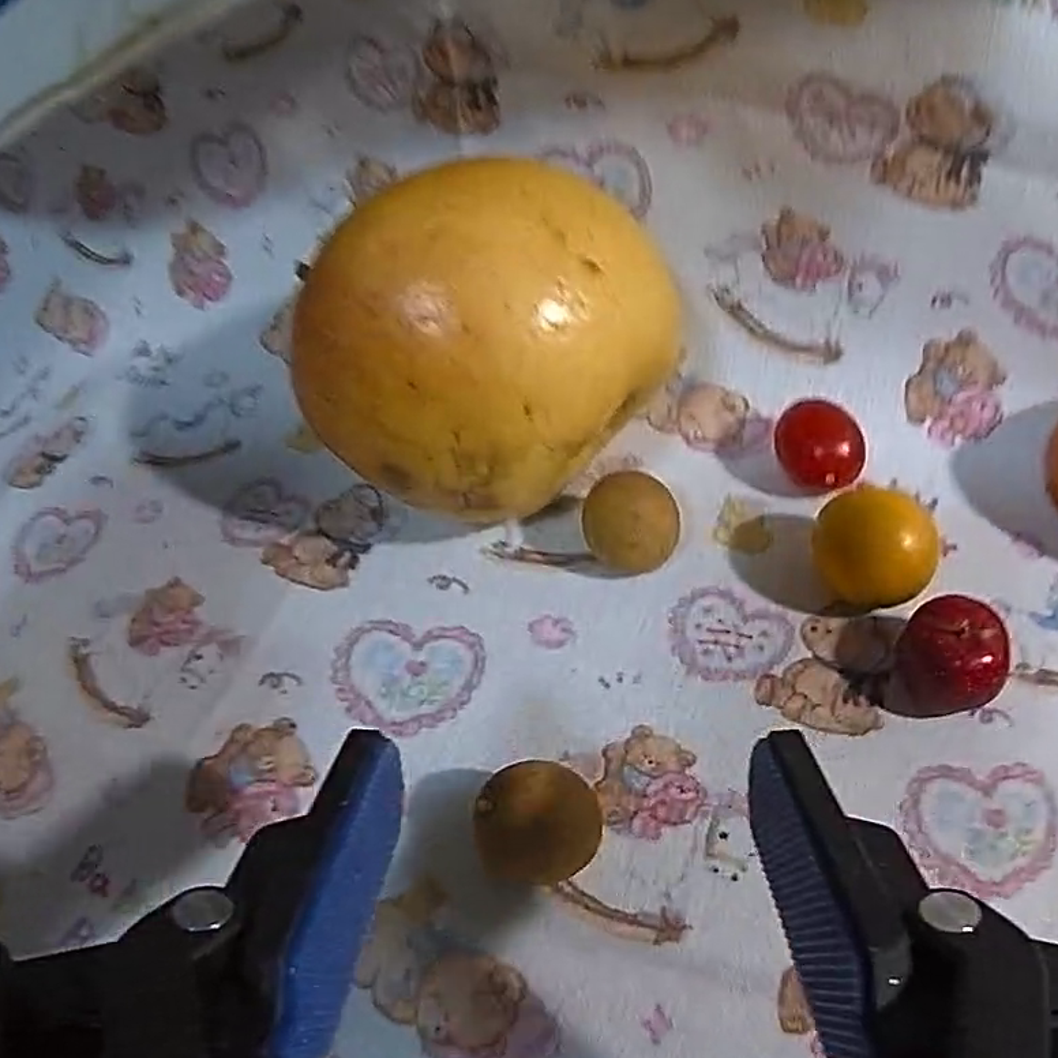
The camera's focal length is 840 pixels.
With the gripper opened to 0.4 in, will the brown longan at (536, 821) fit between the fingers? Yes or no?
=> No.
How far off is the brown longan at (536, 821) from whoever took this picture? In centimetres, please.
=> That's 14.1 cm.
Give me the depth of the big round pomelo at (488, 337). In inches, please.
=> 6.2 in or so.
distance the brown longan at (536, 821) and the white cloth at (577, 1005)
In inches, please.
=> ~1.4 in
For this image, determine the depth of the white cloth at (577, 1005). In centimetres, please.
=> Approximately 13.5 cm.
